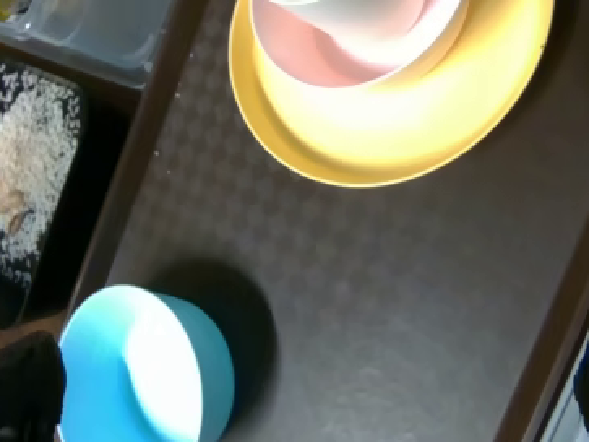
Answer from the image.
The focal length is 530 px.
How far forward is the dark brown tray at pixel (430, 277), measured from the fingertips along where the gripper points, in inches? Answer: 6 in.
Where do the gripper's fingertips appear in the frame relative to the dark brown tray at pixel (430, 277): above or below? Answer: The gripper's fingertips appear below the dark brown tray at pixel (430, 277) in the frame.
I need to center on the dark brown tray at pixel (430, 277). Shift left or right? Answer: Looks like right.
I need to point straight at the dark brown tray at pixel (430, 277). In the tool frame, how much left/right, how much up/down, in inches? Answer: Go 2 in to the right and 3 in down.
